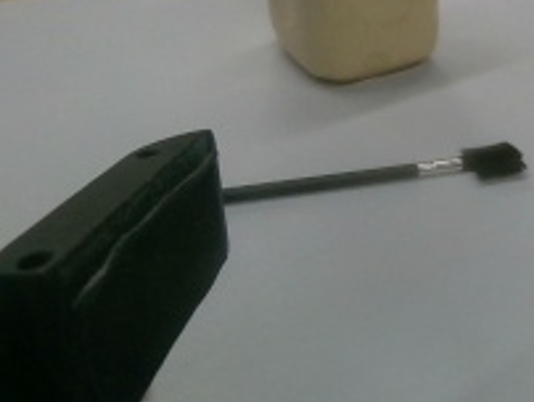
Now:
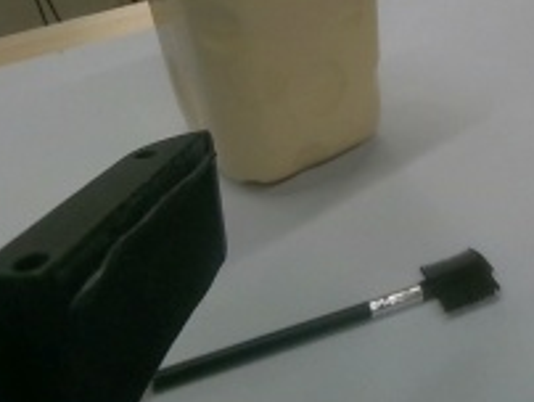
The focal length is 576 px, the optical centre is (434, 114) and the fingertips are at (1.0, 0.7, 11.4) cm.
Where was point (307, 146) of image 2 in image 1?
[376, 53]
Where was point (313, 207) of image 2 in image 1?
[374, 103]
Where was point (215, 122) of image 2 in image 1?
[304, 21]
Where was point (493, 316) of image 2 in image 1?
[519, 189]
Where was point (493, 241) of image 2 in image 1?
[524, 140]
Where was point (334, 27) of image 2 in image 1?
out of view
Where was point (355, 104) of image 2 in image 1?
[418, 24]
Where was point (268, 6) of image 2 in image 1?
out of view
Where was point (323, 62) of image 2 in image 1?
out of view
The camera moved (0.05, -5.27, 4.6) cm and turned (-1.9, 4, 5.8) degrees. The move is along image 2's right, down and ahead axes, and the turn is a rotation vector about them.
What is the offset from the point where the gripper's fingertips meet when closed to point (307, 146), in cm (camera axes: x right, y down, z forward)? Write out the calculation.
Match in image 1: (376, 53)
Lens distortion: small
With the camera's turn undone = (376, 53) rotated by (1.9, -4, -5.8) degrees = (328, 41)
Disparity in y = 41 − 146 = -105 px
Pixels from centre = 41 − 114 = -73 px
Depth = (focal length × move down − pixels from centre × move ahead) / disparity = (576 × (-5.27) − (-73) × 4.6) / (-105) = (-3035.52 − (-335.8)) / (-105) = -2699.72 / (-105) = 25.7 cm
Right of the camera = (x − centre x) × depth / focal length = (307 − 434) × 25.7 / 576 = -5.7 cm
Down from the camera = (y − centre y) × depth / focal length = (146 − 114) × 25.7 / 576 = 1.4 cm
From the fingertips = (right, down, depth) − fingertips = (-5.7, 1.4, 25.7) − (1.0, 0.7, 11.4) = (-6.7, 0.7, 14.3) cm
If I closed now, would that point be between the fingertips? no
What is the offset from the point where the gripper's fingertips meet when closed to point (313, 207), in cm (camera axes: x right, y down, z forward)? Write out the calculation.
Match in image 1: (374, 103)
Lens distortion: small
With the camera's turn undone = (374, 103) rotated by (1.9, -4, -5.8) degrees = (331, 92)
Disparity in y = 92 − 207 = -115 px
Pixels from centre = 92 − 114 = -22 px
Depth = (focal length × move down − pixels from centre × move ahead) / disparity = (576 × (-5.27) − (-22) × 4.6) / (-115) = (-3035.52 − (-101.2)) / (-115) = -2934.32 / (-115) = 25.5 cm
Right of the camera = (x − centre x) × depth / focal length = (313 − 434) × 25.5 / 576 = -5.4 cm
Down from the camera = (y − centre y) × depth / focal length = (207 − 114) × 25.5 / 576 = 4.1 cm
From the fingertips = (right, down, depth) − fingertips = (-5.4, 4.1, 25.5) − (1.0, 0.7, 11.4) = (-6.4, 3.4, 14.1) cm
If I closed now, would that point be between the fingertips? no
